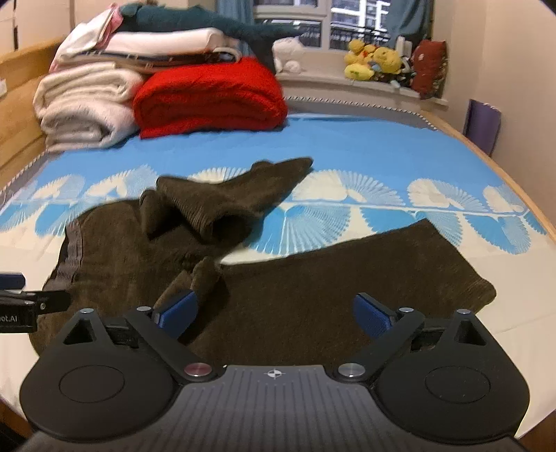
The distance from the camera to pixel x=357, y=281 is 0.374 metres.
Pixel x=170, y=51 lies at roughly 0.733 metres from the camera.
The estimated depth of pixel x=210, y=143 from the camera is 0.806 metres.
